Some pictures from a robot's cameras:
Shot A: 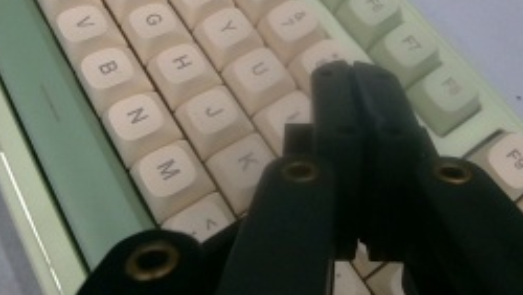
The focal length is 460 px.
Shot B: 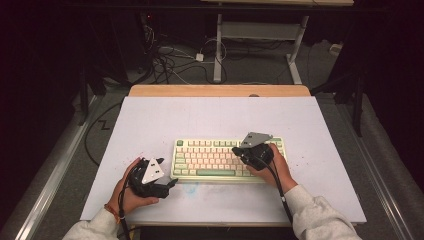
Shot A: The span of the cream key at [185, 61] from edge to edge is 1.6 cm.
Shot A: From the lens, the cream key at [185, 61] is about 13.9 cm away.
